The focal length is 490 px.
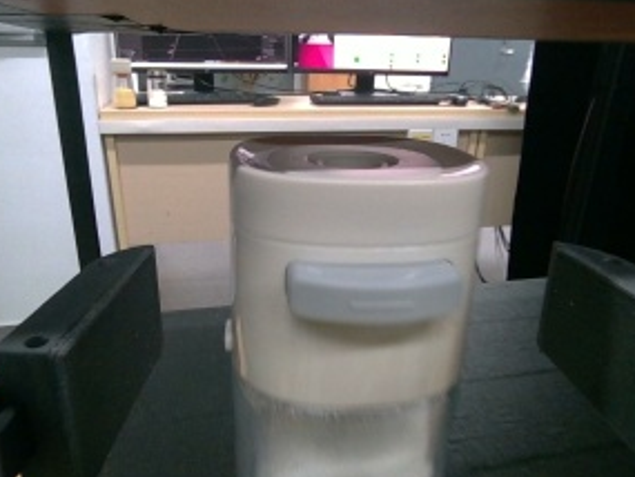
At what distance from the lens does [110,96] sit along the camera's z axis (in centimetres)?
141.5

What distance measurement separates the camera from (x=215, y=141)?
1.460 metres

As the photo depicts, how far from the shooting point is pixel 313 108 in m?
1.574

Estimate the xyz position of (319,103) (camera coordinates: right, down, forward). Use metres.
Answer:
(0.006, -0.457, 1.646)

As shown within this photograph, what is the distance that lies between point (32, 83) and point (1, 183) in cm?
30.4

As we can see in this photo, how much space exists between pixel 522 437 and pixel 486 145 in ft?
4.669

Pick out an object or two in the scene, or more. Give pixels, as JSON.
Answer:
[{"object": "white canister", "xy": [350, 331]}]

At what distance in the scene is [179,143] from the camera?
143.7 cm

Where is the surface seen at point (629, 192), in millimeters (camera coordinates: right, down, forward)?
(915, -134, 1449)

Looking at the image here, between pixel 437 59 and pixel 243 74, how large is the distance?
75.7 cm

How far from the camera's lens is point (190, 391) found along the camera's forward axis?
44.5cm

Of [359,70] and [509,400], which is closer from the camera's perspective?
[509,400]

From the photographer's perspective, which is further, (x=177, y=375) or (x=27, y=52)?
(x=27, y=52)

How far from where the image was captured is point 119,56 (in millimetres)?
1603

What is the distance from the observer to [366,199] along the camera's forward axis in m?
0.101

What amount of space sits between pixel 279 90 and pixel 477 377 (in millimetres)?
1533

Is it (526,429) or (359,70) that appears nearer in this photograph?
(526,429)

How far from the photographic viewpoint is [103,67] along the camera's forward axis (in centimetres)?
137.8
